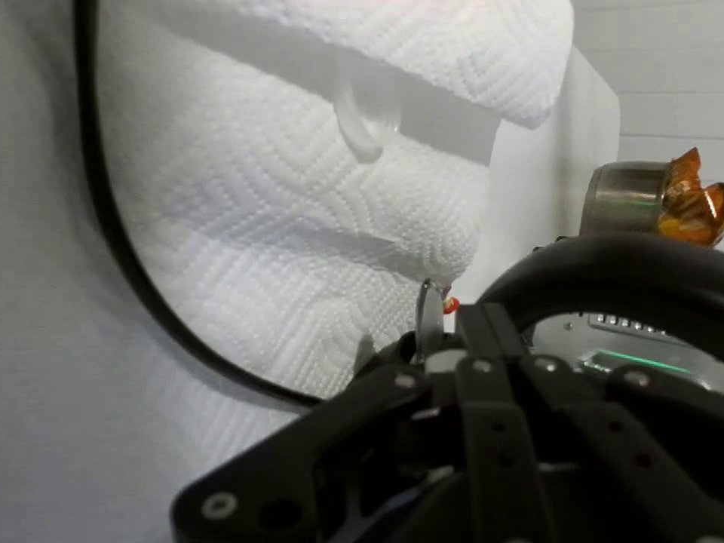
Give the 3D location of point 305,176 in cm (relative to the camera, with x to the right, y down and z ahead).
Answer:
(-1.8, -3.0, 17.5)

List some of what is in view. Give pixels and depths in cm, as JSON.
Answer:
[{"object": "curved handle", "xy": [656, 276], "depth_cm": 15.3}]

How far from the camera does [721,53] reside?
102.1 centimetres

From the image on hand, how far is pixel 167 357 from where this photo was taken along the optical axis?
0.522 ft

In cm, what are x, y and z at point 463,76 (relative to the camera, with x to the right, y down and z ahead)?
(3.7, -7.2, 20.3)

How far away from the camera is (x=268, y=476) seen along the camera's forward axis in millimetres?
91

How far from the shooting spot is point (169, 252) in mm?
152

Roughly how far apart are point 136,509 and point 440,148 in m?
0.165

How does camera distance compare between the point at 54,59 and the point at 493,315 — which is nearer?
the point at 54,59

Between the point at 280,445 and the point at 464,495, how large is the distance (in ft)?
0.109

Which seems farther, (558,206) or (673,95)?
(673,95)

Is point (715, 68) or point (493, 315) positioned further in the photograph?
point (715, 68)

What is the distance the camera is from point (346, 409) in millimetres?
108

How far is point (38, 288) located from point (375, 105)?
11.6 cm

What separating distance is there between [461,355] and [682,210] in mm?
490

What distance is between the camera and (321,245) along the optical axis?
0.198 metres

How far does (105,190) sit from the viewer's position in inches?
5.33

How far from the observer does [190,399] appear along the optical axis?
169mm
